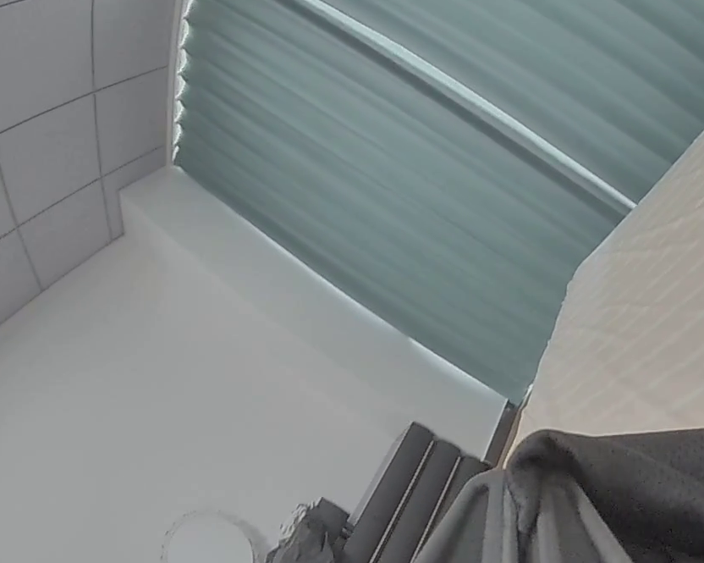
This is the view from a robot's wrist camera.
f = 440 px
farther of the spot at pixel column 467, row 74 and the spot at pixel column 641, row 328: the spot at pixel column 467, row 74
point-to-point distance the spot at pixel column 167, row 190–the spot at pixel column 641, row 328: 312cm
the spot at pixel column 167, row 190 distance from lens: 312cm
